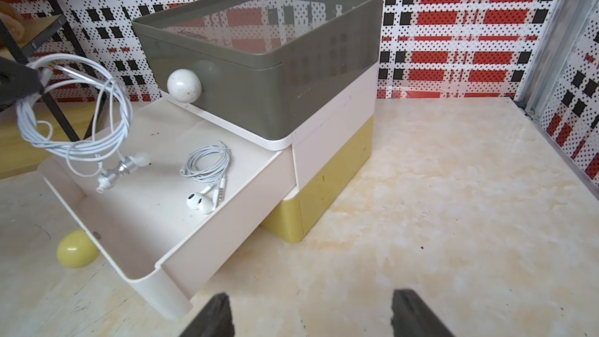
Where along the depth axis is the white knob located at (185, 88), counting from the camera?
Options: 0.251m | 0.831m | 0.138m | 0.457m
0.251m
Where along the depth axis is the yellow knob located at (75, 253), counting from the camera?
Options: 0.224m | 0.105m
0.224m
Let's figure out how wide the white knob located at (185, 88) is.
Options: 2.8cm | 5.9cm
2.8cm
